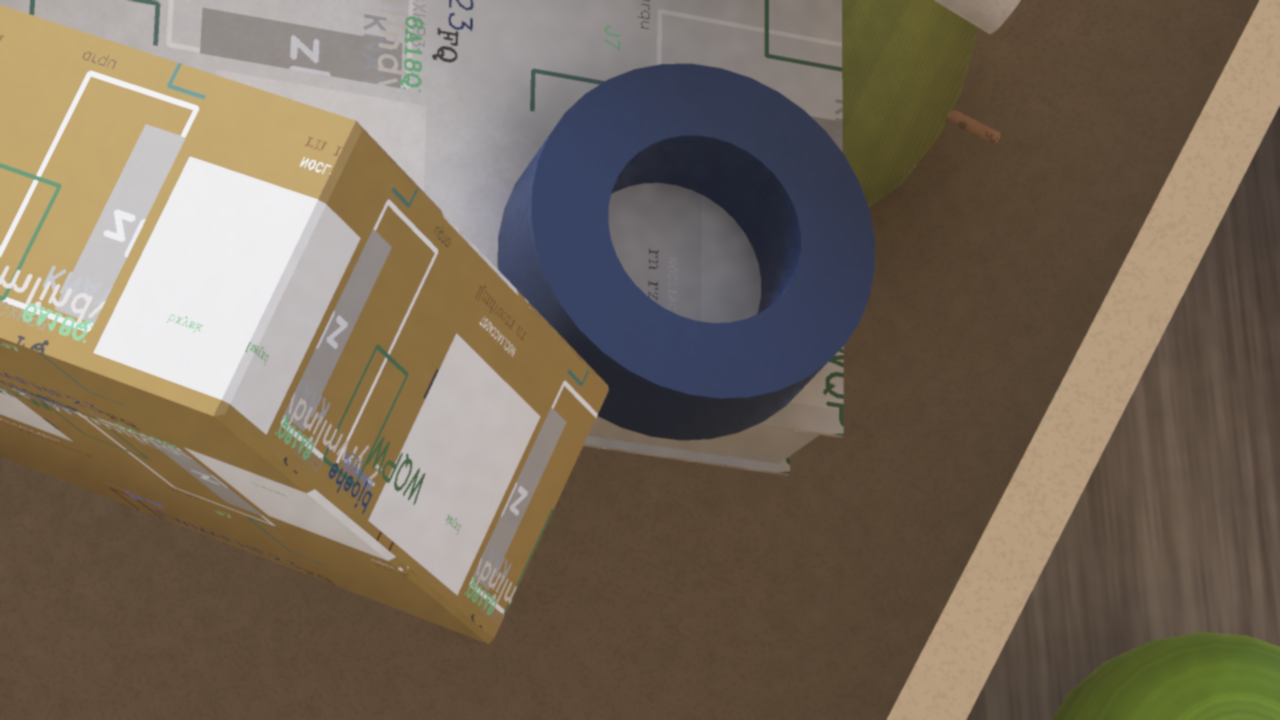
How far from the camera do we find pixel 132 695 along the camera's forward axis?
0.754 m

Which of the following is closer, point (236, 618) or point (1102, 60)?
point (236, 618)

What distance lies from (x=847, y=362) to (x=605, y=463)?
0.165 ft

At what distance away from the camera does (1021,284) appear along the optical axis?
31.47 inches

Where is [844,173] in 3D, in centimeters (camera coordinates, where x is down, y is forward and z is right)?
(-3.0, 67.5, 3.3)

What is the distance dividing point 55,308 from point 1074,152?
355 millimetres

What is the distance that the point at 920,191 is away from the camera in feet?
2.640

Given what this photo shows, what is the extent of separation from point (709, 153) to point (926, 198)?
0.447 ft

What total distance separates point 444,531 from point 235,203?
0.065 meters

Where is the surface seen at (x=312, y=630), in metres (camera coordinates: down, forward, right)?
(0.049, 0.762, -0.059)

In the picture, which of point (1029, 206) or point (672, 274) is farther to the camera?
point (1029, 206)

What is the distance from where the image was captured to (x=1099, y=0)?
823 millimetres

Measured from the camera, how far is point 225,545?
76.6 centimetres

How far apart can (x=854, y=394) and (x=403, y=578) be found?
0.869ft

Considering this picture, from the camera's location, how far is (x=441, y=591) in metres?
0.538

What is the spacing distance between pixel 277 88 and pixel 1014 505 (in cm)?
17.0

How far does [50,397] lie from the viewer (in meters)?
0.519

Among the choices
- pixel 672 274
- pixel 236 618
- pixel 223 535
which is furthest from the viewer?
pixel 236 618

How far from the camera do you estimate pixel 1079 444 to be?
0.553 meters

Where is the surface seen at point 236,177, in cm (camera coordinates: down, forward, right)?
(-2.1, 48.9, -4.7)

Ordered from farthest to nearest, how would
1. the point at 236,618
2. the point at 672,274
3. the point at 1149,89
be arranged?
1. the point at 1149,89
2. the point at 236,618
3. the point at 672,274

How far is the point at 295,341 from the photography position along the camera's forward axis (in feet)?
1.602

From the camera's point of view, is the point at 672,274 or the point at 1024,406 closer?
the point at 672,274
